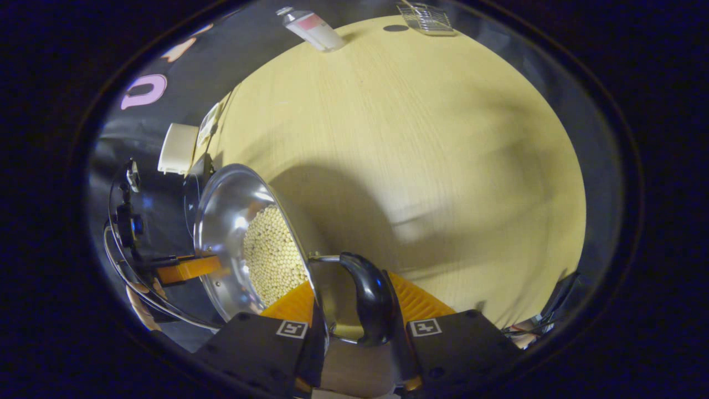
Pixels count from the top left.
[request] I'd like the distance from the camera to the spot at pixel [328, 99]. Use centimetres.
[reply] about 19.5 centimetres
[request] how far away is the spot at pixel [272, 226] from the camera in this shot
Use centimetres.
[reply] about 21.2 centimetres
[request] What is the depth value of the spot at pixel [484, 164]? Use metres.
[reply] about 0.123 metres
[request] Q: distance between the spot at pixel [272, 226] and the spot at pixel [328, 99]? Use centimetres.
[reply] about 20.4 centimetres
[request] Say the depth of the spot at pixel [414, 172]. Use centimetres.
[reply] about 15.1 centimetres
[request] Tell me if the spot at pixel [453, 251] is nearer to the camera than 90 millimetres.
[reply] no
